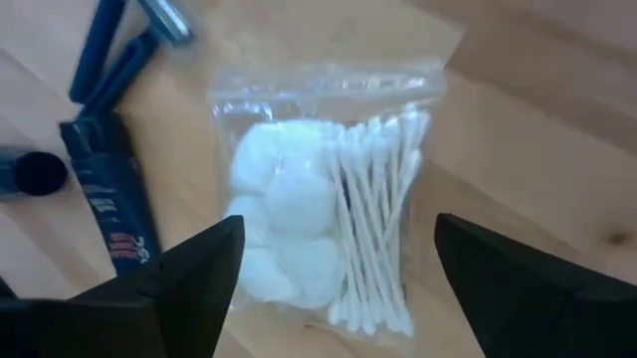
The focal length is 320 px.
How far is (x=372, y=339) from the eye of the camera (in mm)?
138

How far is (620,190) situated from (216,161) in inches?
6.07

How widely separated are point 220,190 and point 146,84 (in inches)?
2.80

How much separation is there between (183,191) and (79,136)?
5.7 cm

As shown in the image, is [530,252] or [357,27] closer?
[530,252]

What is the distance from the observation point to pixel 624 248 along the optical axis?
98mm

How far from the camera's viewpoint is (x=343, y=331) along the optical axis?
5.62 inches

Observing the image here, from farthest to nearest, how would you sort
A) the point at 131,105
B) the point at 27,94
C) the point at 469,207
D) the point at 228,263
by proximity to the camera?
the point at 27,94, the point at 131,105, the point at 469,207, the point at 228,263

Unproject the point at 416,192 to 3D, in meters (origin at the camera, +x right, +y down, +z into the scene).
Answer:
(0.037, 0.006, 0.121)

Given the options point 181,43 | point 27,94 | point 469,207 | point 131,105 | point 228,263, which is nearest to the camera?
point 228,263

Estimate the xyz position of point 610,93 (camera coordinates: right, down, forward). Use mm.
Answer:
(86, -25, 94)

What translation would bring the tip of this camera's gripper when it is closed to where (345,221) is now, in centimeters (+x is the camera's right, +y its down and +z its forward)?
(0.0, -0.2, 1.0)

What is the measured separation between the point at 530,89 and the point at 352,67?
0.198 ft

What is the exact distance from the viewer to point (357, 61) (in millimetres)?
123

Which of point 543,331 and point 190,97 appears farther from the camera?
point 190,97

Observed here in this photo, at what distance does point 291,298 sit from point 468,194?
0.079m

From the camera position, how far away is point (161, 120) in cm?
17.0

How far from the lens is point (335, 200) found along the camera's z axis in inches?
4.69

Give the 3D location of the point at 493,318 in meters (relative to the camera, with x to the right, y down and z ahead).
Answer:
(0.046, 0.037, 0.085)

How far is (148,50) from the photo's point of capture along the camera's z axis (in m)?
0.162

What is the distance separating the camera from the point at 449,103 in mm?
112

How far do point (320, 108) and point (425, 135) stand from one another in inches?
1.67

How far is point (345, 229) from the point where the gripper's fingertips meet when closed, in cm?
1.1

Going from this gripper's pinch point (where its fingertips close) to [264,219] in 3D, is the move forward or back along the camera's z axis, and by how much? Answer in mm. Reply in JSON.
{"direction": "forward", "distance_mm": 20}

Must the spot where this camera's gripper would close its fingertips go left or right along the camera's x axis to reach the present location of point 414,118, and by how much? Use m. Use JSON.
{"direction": "right", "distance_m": 0.023}

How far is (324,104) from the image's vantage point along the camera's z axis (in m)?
0.131

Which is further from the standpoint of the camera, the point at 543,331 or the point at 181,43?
the point at 181,43
